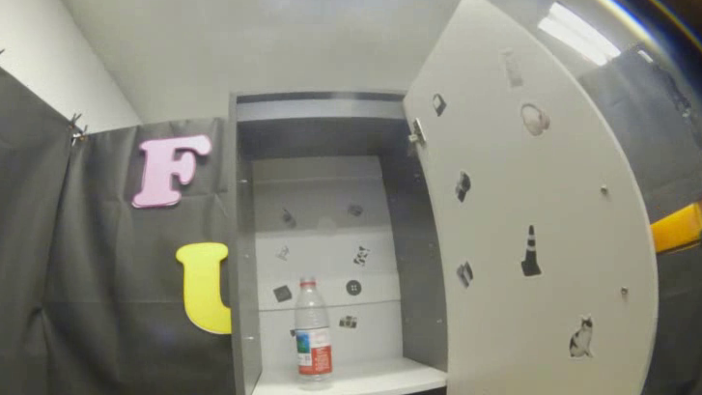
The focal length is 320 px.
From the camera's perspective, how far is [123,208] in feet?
2.832

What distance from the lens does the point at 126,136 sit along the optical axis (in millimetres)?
1035

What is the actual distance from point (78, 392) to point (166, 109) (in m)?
2.708

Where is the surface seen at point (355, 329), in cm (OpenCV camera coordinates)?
(2.5, 36.3, 69.6)

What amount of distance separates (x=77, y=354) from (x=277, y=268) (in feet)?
2.472

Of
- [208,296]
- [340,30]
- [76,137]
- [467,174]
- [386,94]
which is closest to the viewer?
[467,174]

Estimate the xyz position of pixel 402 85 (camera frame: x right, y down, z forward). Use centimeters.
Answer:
(50.6, -114.4, 260.9)

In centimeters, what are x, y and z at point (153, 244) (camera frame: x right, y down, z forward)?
(-62.3, 15.3, 82.2)

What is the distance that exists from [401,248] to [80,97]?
2.160 metres

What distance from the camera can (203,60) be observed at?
2013 mm

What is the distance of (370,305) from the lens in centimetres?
72.7

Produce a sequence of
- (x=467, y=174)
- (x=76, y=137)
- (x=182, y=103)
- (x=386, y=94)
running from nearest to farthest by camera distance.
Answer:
(x=467, y=174) → (x=386, y=94) → (x=76, y=137) → (x=182, y=103)

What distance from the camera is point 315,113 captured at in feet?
2.034

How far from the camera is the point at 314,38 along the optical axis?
6.635ft

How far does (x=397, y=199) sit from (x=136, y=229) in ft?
2.705

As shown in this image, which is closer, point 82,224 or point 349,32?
point 82,224

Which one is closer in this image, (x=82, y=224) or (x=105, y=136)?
(x=82, y=224)

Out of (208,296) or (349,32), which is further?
(349,32)

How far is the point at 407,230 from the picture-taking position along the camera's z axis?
2.375ft

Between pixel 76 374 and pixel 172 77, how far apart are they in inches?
97.10

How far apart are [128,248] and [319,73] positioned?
84.05 inches

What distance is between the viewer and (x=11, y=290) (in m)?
0.450

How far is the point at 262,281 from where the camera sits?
0.703 meters
